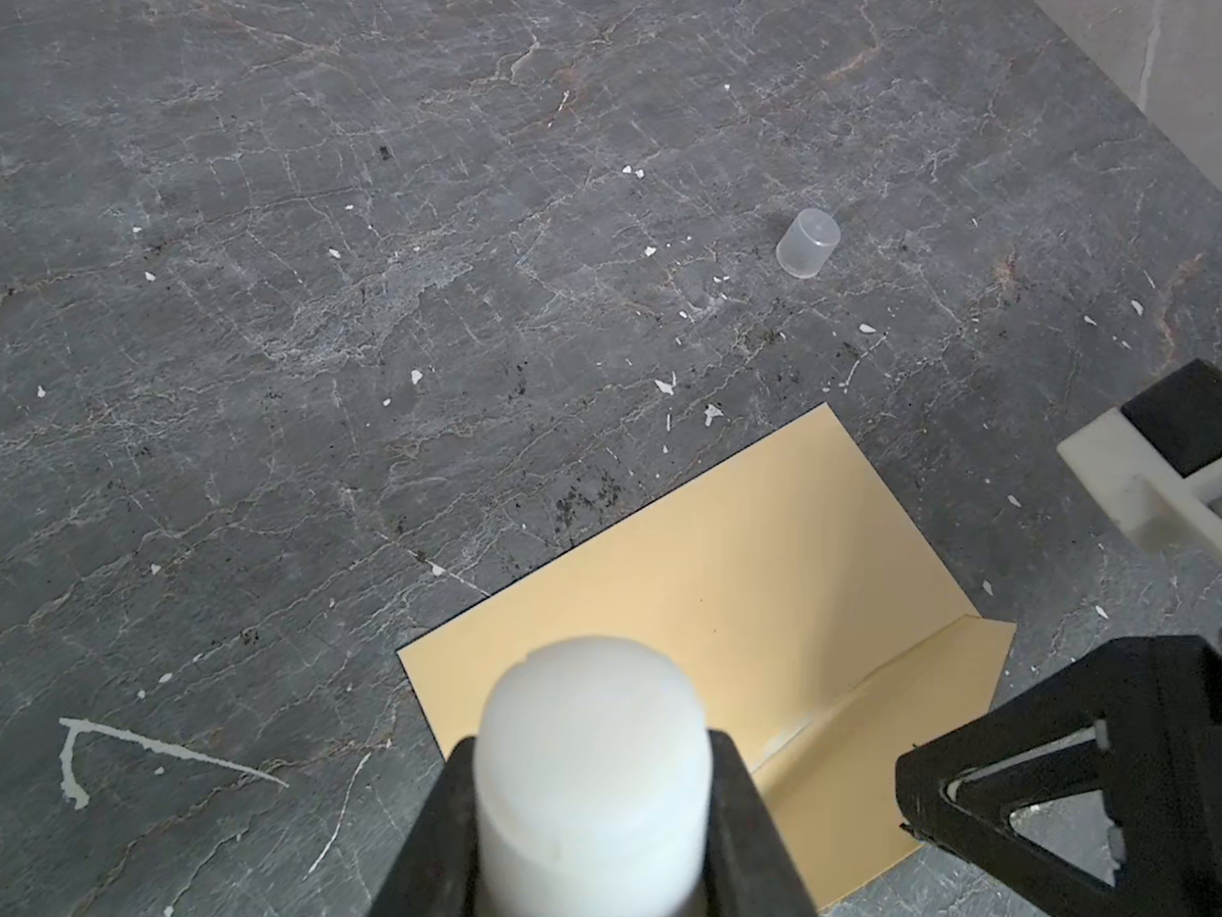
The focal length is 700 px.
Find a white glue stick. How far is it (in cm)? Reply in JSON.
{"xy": [588, 770], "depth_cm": 6.3}
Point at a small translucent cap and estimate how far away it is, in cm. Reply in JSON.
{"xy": [807, 258], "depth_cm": 36.8}
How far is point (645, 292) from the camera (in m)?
0.347
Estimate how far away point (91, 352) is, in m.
0.268
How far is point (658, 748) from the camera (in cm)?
6.5
